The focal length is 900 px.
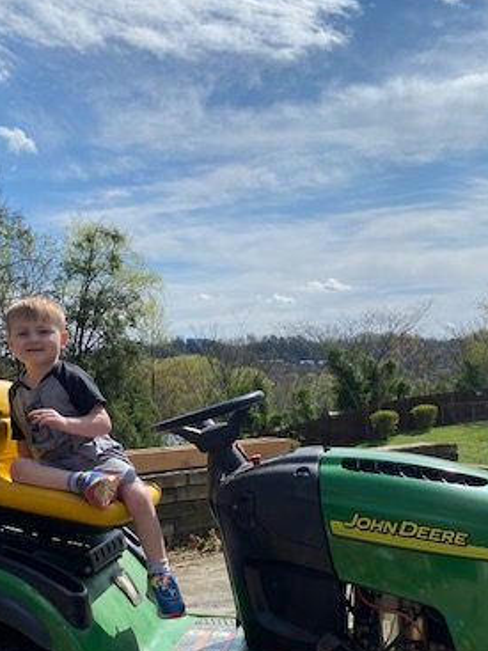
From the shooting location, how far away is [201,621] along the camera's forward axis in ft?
10.3

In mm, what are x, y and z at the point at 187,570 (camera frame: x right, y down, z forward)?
(-435, 1885, 6790)

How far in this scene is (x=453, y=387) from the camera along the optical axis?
30.6 meters

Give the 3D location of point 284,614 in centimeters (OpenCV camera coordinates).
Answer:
(12, 86, 263)

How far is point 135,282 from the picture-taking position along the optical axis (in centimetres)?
2901

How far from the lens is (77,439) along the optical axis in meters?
2.89

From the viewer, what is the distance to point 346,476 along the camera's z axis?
8.42 ft

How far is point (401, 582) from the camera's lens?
7.99 feet

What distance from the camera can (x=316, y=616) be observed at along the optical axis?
2.58 m

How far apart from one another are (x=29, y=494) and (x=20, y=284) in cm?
2519

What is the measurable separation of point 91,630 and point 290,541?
63 centimetres

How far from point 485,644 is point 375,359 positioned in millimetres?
26818

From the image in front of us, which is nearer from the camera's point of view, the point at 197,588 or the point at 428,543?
the point at 428,543

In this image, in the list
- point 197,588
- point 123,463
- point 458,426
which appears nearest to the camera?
point 123,463

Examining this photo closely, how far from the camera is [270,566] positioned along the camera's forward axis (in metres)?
2.63

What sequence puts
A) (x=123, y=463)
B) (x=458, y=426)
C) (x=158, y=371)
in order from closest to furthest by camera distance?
(x=123, y=463) < (x=458, y=426) < (x=158, y=371)

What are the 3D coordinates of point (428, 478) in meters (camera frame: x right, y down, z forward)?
(0.52, 0.43, 2.54)

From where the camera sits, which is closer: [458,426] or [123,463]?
[123,463]

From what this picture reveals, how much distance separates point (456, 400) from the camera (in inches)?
1061

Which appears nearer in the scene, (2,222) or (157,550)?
(157,550)

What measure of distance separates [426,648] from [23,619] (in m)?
1.15

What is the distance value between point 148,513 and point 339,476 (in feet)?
2.10

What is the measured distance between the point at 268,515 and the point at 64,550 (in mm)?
660
